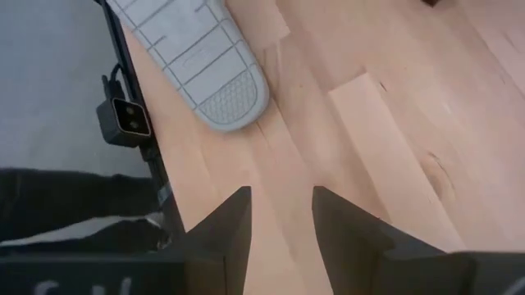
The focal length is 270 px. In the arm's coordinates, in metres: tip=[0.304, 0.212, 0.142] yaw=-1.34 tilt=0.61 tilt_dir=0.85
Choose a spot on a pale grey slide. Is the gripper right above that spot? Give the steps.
Pale grey slide: pixel (186, 31)
Going straight down, the gripper lands at: (333, 187)
Gap right in the image ≈ -0.127 m
Gap up in the image ≈ 0.152 m
Image right, in the arm's axes = (cos(yaw), sin(yaw)) = (cos(-1.34), sin(-1.34)) = (0.229, -0.973)
Image up, in the arm's axes = (-sin(yaw), cos(yaw)) = (0.973, 0.229)
Move = gap right × image right + gap up × image up = -0.127 × (0.229, -0.973) + 0.152 × (0.973, 0.229) = (0.119, 0.158) m
Target = tip + move = (0.304, 0.212) + (0.119, 0.158) = (0.423, 0.370) m
Length of the move = √(0.119² + 0.158²) = 0.198 m
Lined up (within 0.02 m)? 0.198 ≥ 0.02, so no
